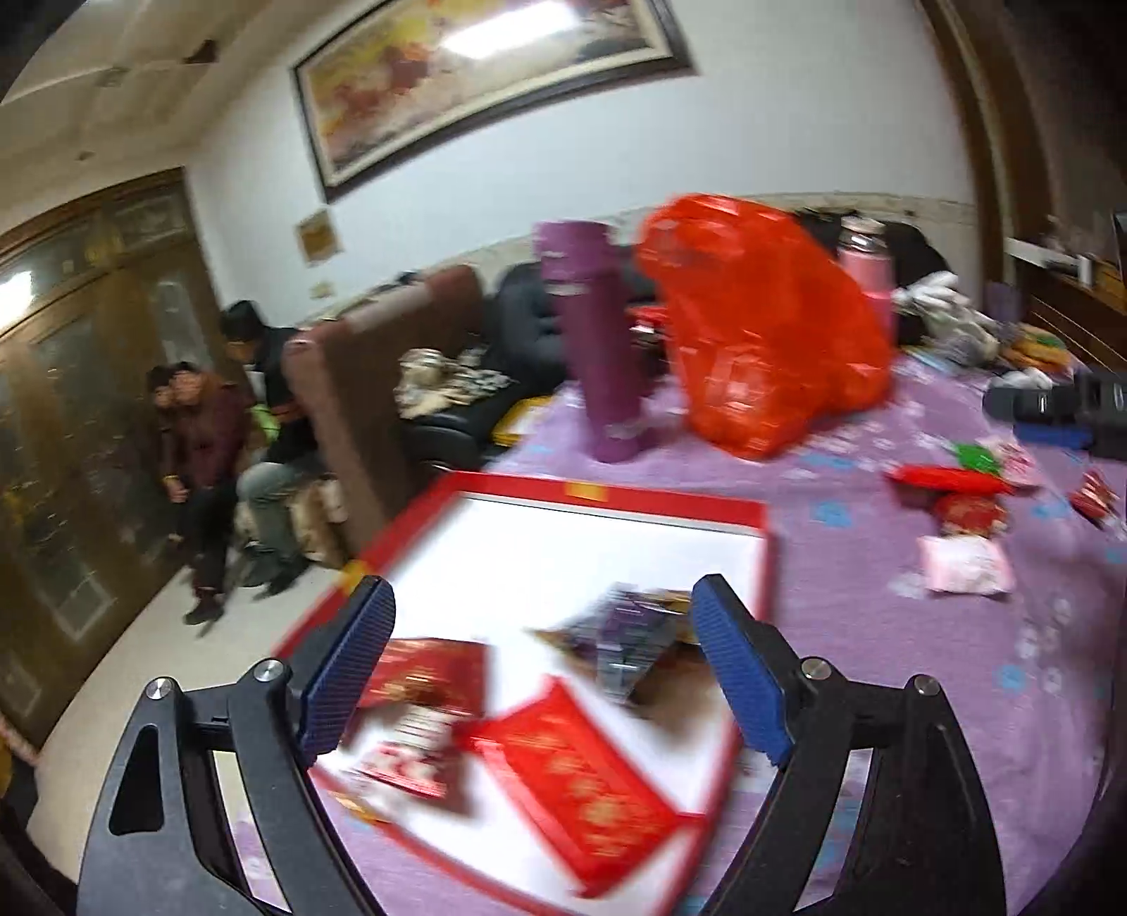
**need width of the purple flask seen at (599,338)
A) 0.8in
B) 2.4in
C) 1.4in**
B)

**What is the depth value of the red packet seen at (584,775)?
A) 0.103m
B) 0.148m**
B)

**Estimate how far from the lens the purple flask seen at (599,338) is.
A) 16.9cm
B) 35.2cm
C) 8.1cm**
B)

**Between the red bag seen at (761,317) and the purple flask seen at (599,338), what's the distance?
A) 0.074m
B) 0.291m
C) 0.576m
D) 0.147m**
D)

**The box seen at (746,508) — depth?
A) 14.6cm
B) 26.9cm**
B)

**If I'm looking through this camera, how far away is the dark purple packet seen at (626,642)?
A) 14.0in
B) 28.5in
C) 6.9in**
C)

